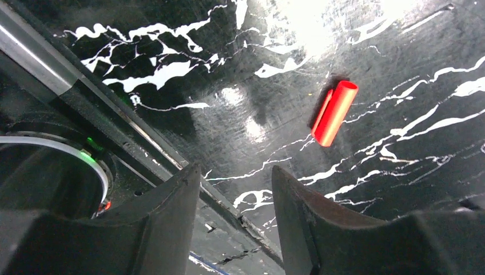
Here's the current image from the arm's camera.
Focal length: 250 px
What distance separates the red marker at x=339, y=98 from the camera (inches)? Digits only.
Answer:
5.5
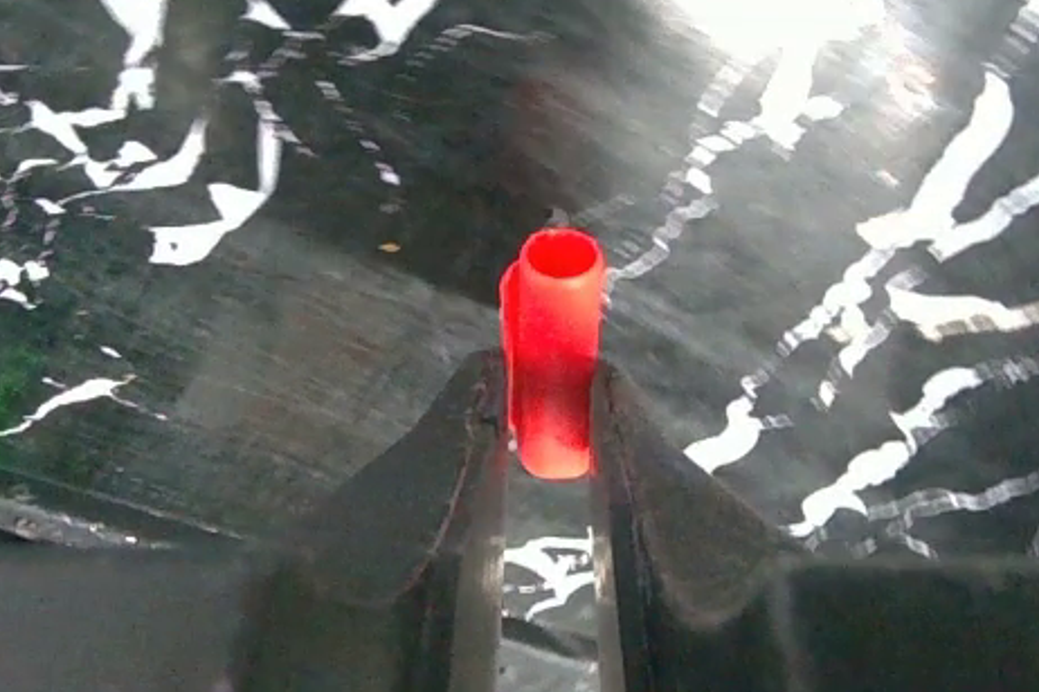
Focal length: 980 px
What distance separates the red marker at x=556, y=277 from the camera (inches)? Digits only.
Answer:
4.9
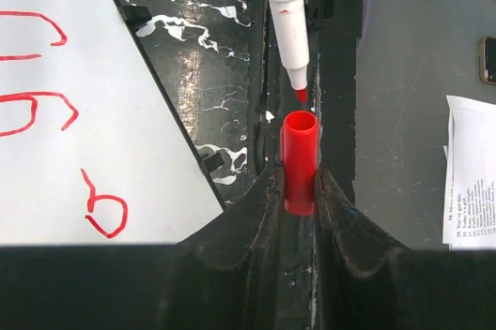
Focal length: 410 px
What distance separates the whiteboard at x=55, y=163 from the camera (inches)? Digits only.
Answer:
10.5
